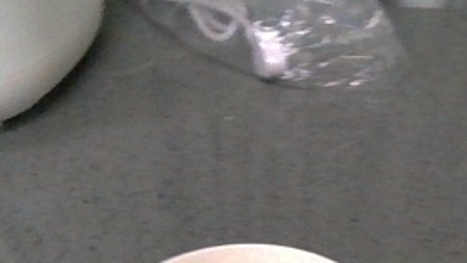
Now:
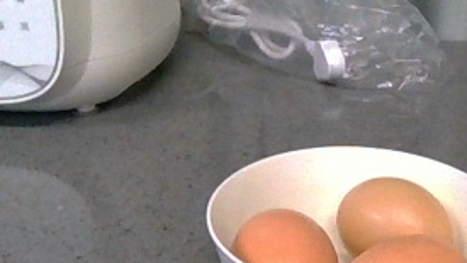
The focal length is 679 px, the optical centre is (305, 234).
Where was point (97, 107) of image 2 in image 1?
[5, 123]
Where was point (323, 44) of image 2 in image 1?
[262, 38]
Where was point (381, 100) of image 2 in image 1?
[327, 100]
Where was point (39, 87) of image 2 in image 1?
out of view
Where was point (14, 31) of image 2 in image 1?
out of view
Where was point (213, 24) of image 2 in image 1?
out of view
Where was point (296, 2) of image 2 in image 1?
out of view
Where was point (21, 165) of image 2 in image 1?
out of view
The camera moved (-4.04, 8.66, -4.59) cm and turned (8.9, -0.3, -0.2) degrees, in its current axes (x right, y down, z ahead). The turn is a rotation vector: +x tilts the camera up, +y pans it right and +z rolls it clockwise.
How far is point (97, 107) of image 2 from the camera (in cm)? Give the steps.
Match in image 1: (5, 123)
Lens distortion: small
Without the rotation = (5, 123) rotated by (-8.9, 0.3, 0.2) degrees = (13, 229)
Parallax in y = 229 − 107 = 122 px
Pixels from centre = 229 − 234 = -5 px
Depth = (focal length × move down − pixels from centre × move ahead) ÷ parallax = (679 × 8.66 − (-5) × (-4.59)) ÷ 122 = (5880.14 − 22.95) ÷ 122 = 5857.19 ÷ 122 = 48.0 cm
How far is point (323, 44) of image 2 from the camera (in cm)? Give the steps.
Match in image 1: (262, 38)
Lens distortion: small
Without the rotation = (262, 38) rotated by (-8.9, 0.3, 0.2) degrees = (267, 148)
Parallax in y = 148 − 44 = 104 px
Pixels from centre = 148 − 234 = -86 px
Depth = (focal length × move down − pixels from centre × move ahead) ÷ parallax = (679 × 8.66 − (-86) × (-4.59)) ÷ 104 = (5880.14 − 394.74) ÷ 104 = 5485.4 ÷ 104 = 52.7 cm
